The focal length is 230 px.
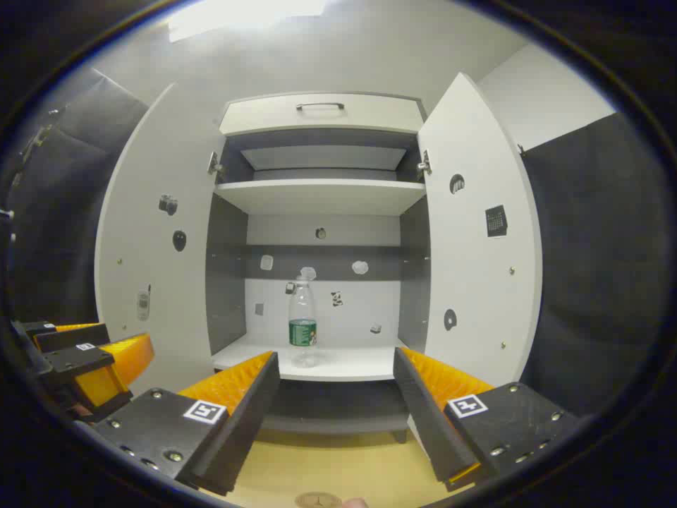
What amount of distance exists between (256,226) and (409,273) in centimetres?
49.0

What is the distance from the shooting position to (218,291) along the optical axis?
474 millimetres

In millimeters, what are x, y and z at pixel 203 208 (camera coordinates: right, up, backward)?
(-259, 102, -370)

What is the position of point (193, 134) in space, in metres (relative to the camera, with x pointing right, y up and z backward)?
(-0.254, 0.244, -0.282)

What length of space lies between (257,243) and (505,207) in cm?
64.4

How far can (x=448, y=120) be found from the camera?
297 millimetres

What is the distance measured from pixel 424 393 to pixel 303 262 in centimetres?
61.1

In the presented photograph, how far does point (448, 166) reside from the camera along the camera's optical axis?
0.33 metres

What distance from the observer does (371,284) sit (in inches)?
26.70

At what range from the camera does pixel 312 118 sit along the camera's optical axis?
42.3 centimetres

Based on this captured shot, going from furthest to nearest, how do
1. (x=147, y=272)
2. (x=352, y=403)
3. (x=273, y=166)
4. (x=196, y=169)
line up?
(x=273, y=166), (x=352, y=403), (x=196, y=169), (x=147, y=272)

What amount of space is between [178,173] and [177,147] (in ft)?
0.16

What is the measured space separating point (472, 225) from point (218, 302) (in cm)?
54.7

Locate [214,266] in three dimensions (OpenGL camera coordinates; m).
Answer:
(-0.282, -0.031, -0.458)

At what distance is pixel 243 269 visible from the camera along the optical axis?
2.100 feet

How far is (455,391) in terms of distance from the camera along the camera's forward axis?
7.7 centimetres

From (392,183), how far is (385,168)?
29.0 centimetres

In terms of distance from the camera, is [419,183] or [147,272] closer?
[147,272]

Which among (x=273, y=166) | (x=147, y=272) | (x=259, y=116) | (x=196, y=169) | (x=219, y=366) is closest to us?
(x=147, y=272)

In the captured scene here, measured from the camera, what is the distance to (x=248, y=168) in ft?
1.99

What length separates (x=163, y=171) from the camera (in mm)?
231

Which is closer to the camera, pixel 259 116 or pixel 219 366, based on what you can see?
pixel 219 366
